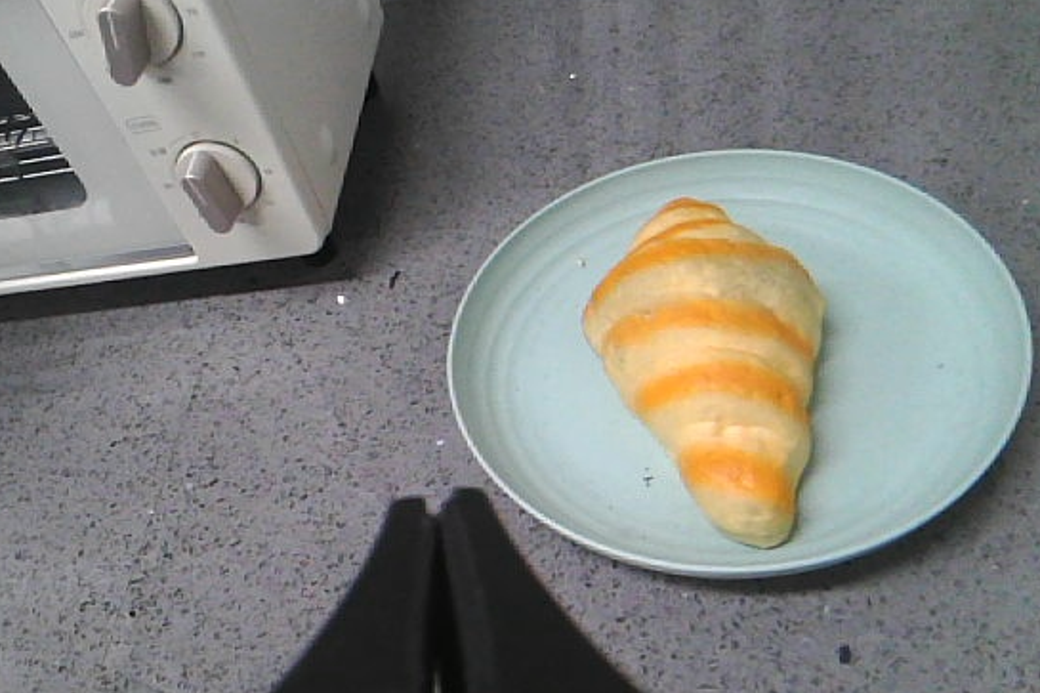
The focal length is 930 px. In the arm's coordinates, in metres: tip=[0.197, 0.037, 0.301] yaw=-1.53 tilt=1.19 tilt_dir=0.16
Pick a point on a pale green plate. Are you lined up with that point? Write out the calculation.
Pale green plate: at (926, 344)
Where the gripper would land, going straight down: below the picture
Error right in the picture: about 0.127 m
Error up in the picture: about 0.172 m
Picture right, in the arm's axes = (cos(yaw), sin(yaw)) = (cos(-1.53), sin(-1.53)) = (0.041, -0.999)
Picture up, in the arm's axes = (-sin(yaw), cos(yaw)) = (0.999, 0.041)
Move = error right * picture right + error up * picture up = 0.127 * (0.041, -0.999) + 0.172 * (0.999, 0.041) = (0.177, -0.120) m
New position = tip + move = (0.197, 0.037) + (0.177, -0.120) = (0.374, -0.083) m
Length of the move = sqrt(0.177^2 + (-0.120)^2) = 0.214 m
Lined up (within 0.02 m)? 0.214 >= 0.02, so no
